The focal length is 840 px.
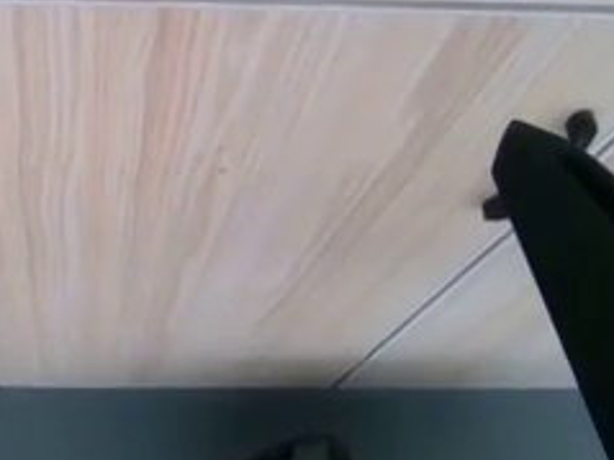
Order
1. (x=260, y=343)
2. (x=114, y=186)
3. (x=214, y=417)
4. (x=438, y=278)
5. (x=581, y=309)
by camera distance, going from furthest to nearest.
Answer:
(x=214, y=417) > (x=260, y=343) > (x=438, y=278) > (x=114, y=186) > (x=581, y=309)

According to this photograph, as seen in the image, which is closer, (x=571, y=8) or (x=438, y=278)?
(x=571, y=8)

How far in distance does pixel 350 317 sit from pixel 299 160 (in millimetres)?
318

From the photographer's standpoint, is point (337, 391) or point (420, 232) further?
point (337, 391)

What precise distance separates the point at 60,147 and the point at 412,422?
29.12 inches

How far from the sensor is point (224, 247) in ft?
2.111

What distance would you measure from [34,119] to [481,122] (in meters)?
0.253

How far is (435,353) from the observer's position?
96.3 cm

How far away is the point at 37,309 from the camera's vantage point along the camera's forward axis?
72.7cm

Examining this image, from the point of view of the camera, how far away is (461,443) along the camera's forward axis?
112.2 centimetres

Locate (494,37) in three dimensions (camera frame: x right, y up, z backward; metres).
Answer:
(0.089, 0.095, -0.443)

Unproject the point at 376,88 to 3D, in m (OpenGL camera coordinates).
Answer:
(0.035, 0.075, -0.471)

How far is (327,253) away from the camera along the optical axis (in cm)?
67.5

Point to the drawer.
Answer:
[322,37]

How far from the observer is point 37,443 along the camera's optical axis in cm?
97.6

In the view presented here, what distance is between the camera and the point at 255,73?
44.2 centimetres

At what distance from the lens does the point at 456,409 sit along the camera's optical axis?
1136mm

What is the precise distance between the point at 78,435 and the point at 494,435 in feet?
1.663
